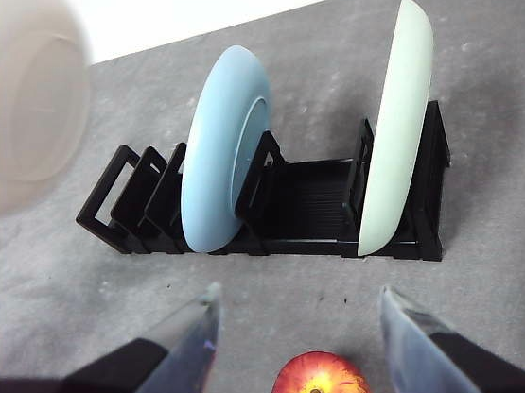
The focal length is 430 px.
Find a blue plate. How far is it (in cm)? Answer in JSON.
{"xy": [232, 114], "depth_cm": 33.7}
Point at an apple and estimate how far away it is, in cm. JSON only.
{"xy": [318, 381], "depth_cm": 29.6}
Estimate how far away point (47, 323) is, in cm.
53.7
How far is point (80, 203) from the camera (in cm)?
67.0
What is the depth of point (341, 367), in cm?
29.7
